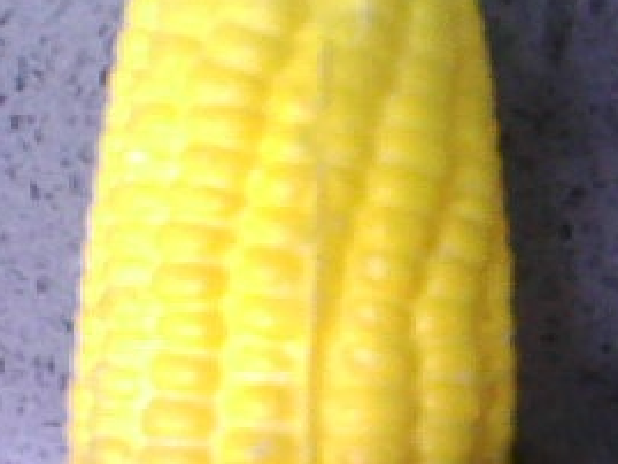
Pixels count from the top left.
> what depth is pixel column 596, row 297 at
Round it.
Around 14 cm.
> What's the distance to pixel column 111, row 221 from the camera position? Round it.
Around 11 cm.
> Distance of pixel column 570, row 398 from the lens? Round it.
Around 14 cm.
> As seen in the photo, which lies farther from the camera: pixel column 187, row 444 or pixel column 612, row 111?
Pixel column 612, row 111.
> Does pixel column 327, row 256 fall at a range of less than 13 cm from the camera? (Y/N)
Y.
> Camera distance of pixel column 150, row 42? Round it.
Around 11 cm.
